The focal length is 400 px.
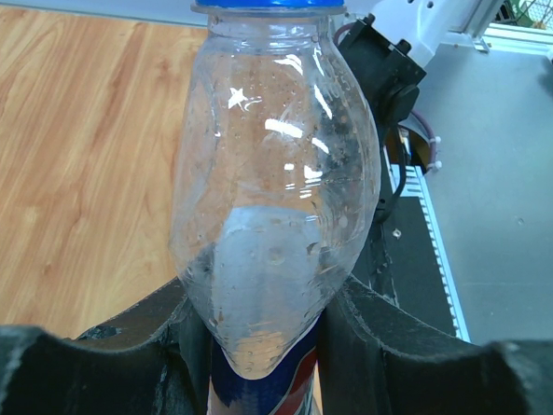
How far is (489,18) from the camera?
0.66 metres

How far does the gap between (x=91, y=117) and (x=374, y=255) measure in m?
0.36

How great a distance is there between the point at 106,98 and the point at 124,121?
0.157 ft

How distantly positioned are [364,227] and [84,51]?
1.874 ft

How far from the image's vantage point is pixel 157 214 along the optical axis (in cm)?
41.2

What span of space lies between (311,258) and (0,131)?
48.9cm

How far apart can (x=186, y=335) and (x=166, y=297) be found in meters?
0.02

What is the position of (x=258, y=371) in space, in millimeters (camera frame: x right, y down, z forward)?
(-4, 38, 93)

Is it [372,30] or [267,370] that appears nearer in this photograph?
[267,370]

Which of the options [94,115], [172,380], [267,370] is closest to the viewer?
[172,380]

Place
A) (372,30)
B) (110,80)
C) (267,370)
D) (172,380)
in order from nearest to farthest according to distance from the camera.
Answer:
(172,380) → (267,370) → (372,30) → (110,80)

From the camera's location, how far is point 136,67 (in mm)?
538

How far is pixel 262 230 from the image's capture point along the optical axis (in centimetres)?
8.0

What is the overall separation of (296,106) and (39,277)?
36.2 cm

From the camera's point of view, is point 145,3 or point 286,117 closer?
point 286,117

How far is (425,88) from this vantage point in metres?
0.60

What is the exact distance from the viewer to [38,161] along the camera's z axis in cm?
42.9

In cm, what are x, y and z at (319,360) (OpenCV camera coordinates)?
(1.3, 4.5, 11.8)

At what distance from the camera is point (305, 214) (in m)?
0.08

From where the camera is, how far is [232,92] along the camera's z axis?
79 millimetres

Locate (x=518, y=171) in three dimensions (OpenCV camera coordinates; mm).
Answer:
(312, -47, 521)

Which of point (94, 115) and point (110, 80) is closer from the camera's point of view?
point (94, 115)

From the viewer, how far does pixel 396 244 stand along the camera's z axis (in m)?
0.43
